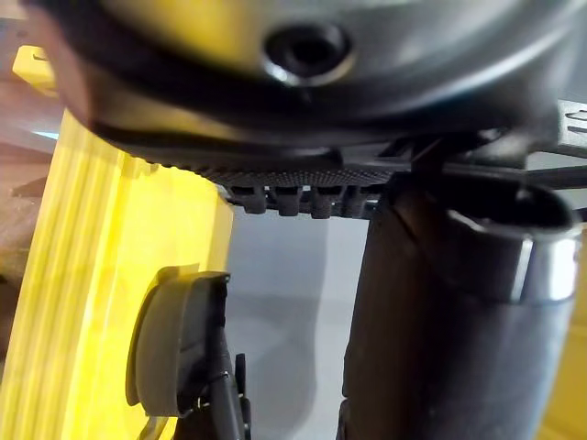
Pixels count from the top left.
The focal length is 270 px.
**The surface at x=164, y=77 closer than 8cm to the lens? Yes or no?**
yes

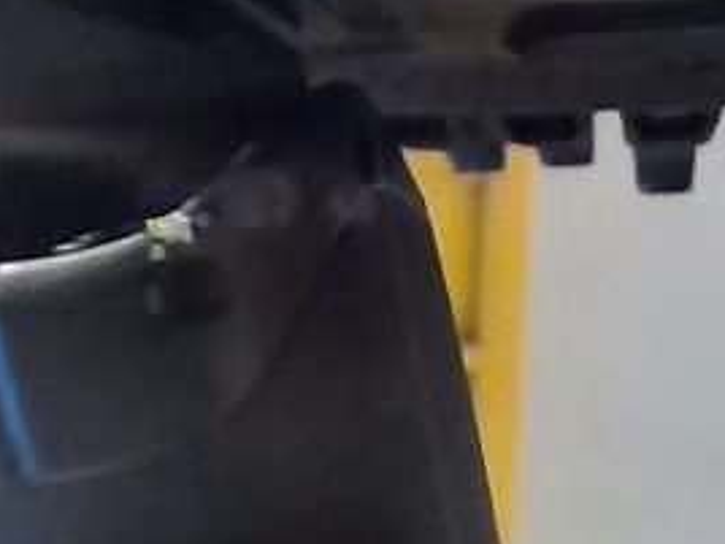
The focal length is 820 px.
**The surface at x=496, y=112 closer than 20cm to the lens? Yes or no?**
yes

